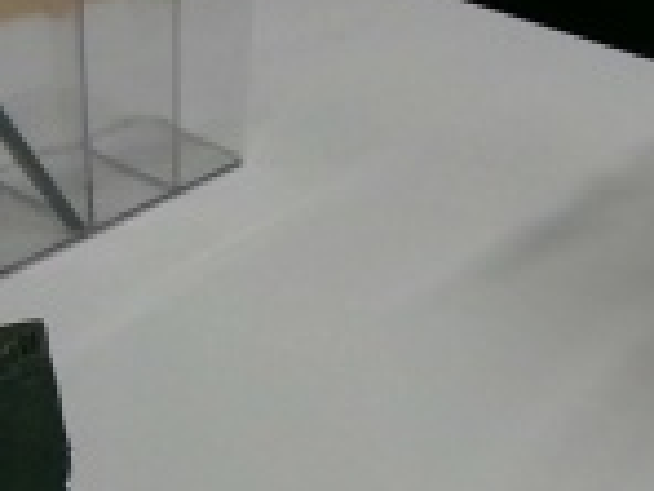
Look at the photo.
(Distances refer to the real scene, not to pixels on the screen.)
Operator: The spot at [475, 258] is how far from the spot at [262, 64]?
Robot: 19.7 centimetres
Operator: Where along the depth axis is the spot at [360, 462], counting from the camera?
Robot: 25.3 centimetres
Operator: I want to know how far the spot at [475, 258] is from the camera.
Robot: 35.2 centimetres
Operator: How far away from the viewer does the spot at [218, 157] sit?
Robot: 38.7 centimetres
